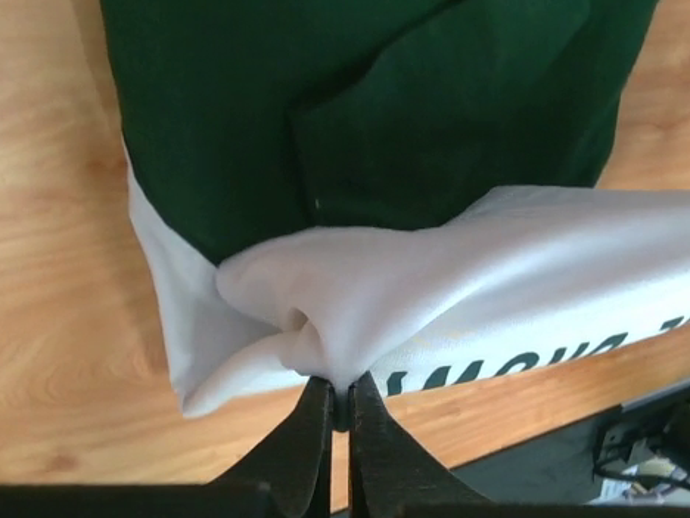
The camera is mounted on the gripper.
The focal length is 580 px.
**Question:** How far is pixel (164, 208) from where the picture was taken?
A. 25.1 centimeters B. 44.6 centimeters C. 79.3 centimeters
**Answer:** A. 25.1 centimeters

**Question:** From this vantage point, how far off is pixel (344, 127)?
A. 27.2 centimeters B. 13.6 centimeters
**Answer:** A. 27.2 centimeters

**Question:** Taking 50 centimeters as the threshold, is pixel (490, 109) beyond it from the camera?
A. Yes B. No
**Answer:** B. No

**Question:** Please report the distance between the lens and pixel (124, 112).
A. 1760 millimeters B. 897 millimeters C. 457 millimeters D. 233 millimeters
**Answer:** D. 233 millimeters

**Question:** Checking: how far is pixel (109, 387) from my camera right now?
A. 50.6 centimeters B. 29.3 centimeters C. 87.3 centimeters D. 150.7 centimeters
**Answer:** B. 29.3 centimeters

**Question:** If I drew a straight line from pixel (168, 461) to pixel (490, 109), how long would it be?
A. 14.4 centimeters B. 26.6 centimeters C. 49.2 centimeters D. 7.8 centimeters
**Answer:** B. 26.6 centimeters

